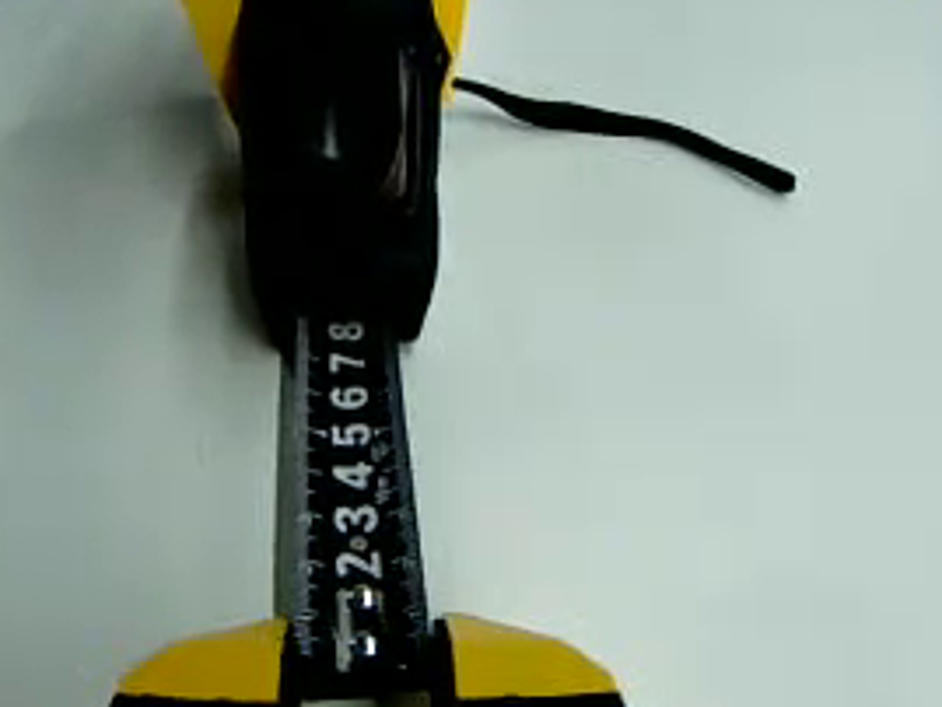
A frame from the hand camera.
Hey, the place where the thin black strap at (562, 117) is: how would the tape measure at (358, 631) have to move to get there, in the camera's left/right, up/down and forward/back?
7.0 centimetres to the right, 11.7 centimetres up, 14.7 centimetres forward
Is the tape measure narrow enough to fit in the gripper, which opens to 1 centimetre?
no
